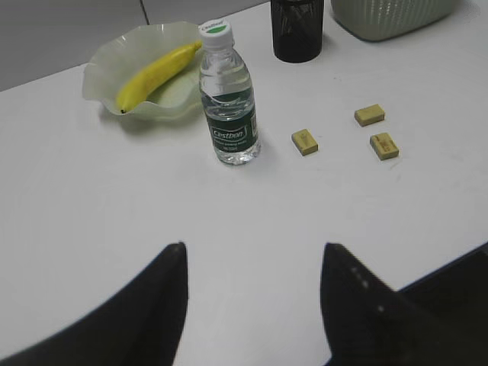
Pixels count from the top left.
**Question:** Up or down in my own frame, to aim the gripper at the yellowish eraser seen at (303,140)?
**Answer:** For pointing at the yellowish eraser seen at (303,140), the required vertical shift in gripper coordinates is down.

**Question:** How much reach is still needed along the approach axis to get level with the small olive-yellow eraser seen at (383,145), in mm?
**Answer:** Approximately 325 mm.

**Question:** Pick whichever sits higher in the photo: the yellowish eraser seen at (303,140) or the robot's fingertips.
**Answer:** In the photo, the yellowish eraser seen at (303,140) appears higher than the robot's fingertips.

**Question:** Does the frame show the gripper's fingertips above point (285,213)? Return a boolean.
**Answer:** False.

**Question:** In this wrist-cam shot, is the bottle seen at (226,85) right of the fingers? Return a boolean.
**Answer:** False

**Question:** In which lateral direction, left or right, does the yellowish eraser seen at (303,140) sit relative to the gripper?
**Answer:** The answer is right.

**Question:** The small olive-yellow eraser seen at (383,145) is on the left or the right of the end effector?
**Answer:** Right!

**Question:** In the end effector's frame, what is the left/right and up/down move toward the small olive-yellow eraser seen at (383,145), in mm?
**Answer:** Move the gripper 159 mm to the right and 56 mm down.

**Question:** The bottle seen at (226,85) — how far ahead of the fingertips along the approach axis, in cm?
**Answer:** About 28.7 cm, forward only.

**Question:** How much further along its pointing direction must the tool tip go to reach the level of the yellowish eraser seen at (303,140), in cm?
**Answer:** Something like 34.8 cm.

